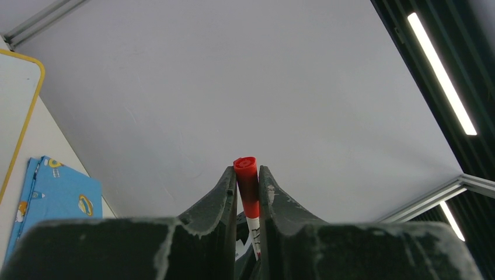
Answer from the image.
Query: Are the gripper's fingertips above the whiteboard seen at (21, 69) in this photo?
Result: no
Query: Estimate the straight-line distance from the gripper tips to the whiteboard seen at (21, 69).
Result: 15.7 inches
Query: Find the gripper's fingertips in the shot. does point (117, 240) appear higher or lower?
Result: lower
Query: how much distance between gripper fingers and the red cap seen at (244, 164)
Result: 0.7 inches
